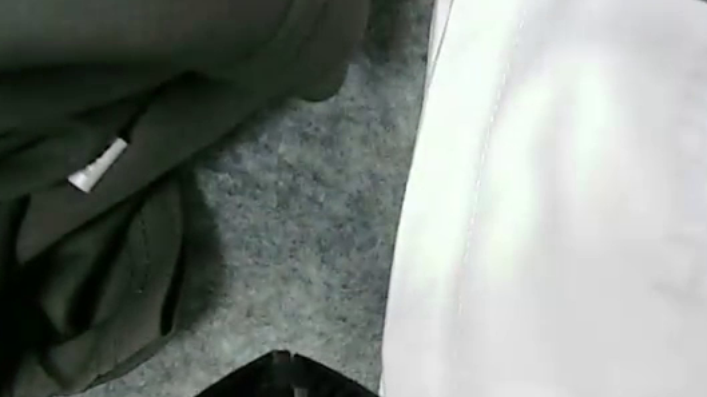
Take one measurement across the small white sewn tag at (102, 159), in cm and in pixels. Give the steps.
Real size ≈ 1.4 cm
Edge pixels: (76, 186), (123, 139)
Size in pixels = √((123 − 76)² + (186 − 139)²) = 66 px
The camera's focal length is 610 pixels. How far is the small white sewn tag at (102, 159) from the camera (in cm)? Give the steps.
Depth = focal length × real size / size in pixels = 610 × 1.4 / 66 = 12.9 cm
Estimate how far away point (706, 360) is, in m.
0.16
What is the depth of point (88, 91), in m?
0.09
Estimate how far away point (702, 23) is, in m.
0.15
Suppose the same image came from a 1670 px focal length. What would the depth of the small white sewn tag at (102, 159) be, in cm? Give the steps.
Depth = focal length × real size / size in pixels = 1670 × 1.4 / 66 = 35.4 cm
